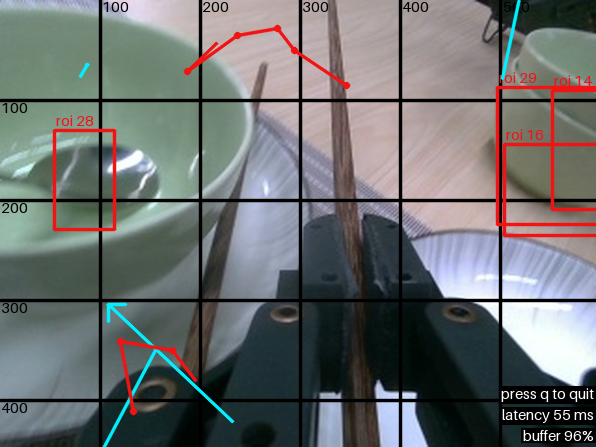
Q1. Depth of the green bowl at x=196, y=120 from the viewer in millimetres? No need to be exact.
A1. 175 millimeters

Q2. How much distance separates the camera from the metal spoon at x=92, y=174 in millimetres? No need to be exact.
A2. 167 millimeters

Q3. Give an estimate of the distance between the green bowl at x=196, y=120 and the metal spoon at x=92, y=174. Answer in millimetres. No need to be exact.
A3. 48 millimeters

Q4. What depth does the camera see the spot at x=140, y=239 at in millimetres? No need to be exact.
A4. 103 millimeters

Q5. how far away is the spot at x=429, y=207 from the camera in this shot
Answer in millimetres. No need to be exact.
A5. 244 millimeters

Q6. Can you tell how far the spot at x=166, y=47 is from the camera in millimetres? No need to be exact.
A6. 168 millimeters

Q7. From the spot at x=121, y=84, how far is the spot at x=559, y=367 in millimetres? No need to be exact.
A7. 228 millimeters

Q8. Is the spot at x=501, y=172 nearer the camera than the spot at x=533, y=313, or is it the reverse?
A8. the spot at x=533, y=313

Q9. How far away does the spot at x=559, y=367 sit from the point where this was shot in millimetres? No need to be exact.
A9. 172 millimeters

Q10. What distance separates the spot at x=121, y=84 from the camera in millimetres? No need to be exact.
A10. 178 millimeters

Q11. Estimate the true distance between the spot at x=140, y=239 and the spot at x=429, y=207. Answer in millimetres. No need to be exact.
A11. 186 millimeters

